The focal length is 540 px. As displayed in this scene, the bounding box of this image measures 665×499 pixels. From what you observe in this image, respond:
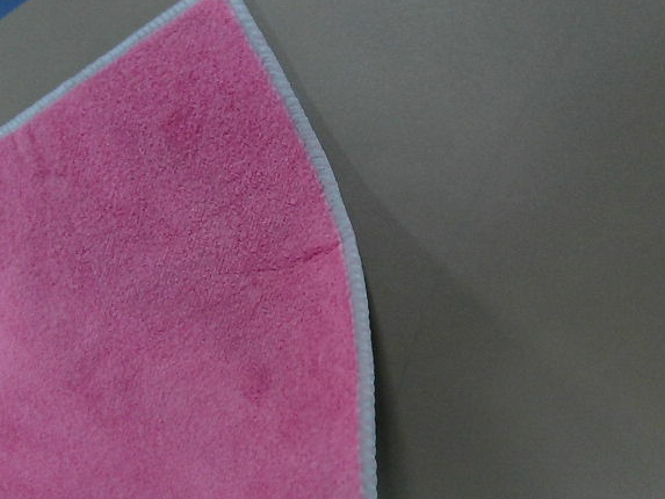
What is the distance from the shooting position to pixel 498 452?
0.700 ft

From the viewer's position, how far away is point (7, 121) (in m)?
0.260

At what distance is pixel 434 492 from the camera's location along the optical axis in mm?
218

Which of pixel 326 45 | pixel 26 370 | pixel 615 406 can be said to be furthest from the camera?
pixel 26 370

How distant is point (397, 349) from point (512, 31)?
135 millimetres

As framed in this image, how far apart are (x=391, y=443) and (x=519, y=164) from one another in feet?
0.409

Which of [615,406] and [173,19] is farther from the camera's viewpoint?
[173,19]

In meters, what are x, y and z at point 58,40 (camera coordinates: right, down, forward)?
(-0.131, -0.100, 0.254)

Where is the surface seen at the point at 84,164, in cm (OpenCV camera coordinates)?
(-11.6, -4.0, 24.8)

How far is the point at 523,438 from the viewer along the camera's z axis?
21.1 cm

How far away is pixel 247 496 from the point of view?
0.217 metres

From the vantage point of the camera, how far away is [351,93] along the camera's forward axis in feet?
0.741

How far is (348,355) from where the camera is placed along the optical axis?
21.7 centimetres

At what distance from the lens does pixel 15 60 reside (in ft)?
0.851

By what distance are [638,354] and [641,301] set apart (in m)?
0.020

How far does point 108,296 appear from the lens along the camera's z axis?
0.796ft

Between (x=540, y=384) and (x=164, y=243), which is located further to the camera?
(x=164, y=243)

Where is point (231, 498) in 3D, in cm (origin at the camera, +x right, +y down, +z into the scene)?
(-4.2, 10.3, 22.0)

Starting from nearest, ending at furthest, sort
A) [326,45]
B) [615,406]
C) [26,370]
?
[615,406] < [326,45] < [26,370]

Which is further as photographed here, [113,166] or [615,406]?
[113,166]

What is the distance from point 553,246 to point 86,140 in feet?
0.689

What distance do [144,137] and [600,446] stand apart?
0.229 metres

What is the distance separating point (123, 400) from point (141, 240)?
73 mm
